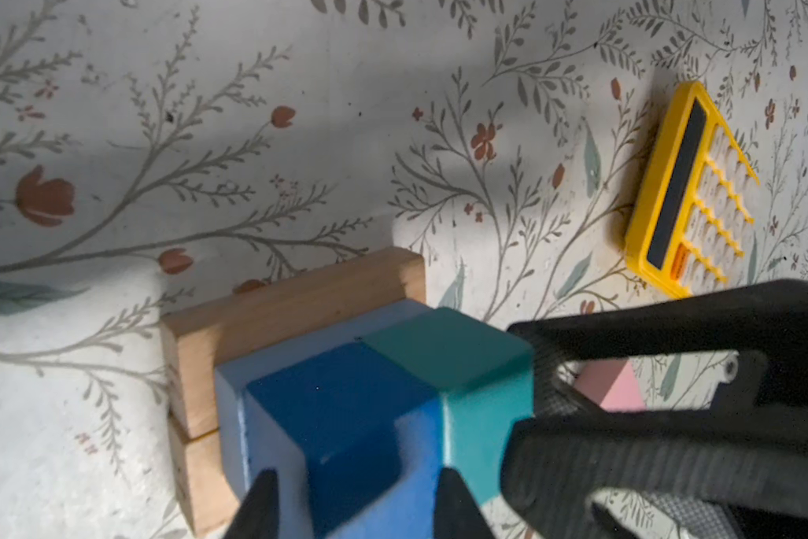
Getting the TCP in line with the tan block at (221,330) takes 3.0cm left and 0.5cm up.
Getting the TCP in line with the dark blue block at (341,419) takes 0.2cm left and 0.8cm up.
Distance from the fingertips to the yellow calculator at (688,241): 23.1cm.
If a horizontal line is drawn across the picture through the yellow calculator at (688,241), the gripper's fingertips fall below it.
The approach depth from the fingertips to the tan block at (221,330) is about 3.8cm.
